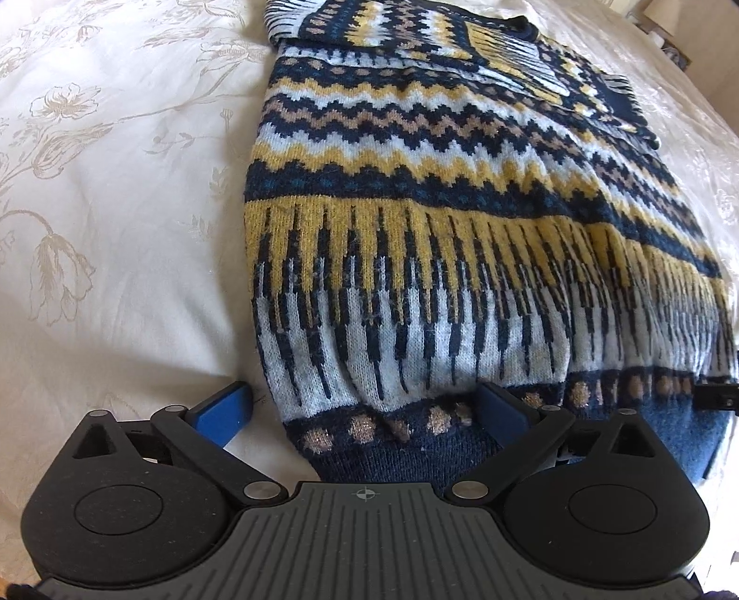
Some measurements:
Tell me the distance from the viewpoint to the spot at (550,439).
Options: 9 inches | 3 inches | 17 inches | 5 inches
3 inches
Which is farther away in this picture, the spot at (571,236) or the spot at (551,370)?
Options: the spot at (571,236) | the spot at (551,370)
the spot at (571,236)
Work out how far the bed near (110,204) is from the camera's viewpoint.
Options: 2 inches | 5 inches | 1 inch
5 inches
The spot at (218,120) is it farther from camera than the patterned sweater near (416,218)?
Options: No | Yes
Yes
